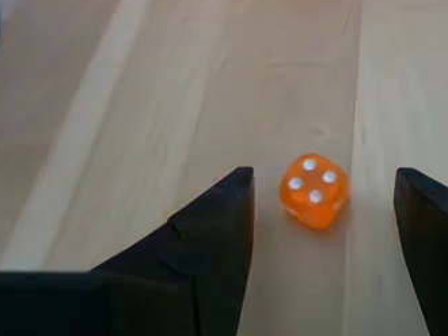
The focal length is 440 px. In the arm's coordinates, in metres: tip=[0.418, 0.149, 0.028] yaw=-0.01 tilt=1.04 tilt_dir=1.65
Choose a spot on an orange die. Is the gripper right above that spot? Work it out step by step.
Orange die: at (314, 195)
Where the gripper would land: (322, 200)
Offset right in the picture ~ -0.002 m
Offset up in the picture ~ 0.002 m
Picture right, in the arm's axes = (cos(yaw), sin(yaw)) = (cos(-0.01), sin(-0.01)) = (1.000, -0.010)
Picture up, in the arm's axes = (-sin(yaw), cos(yaw)) = (0.010, 1.000)
Move = offset right * picture right + offset up * picture up = -0.002 * (1.000, -0.010) + 0.002 * (0.010, 1.000) = (-0.002, 0.002) m
Target = tip + move = (0.418, 0.149) + (-0.002, 0.002) = (0.416, 0.151) m
Length of the move = sqrt((-0.002)**2 + 0.002**2) = 0.003 m
Lined up (within 0.02 m)? 0.003 < 0.02, so yes
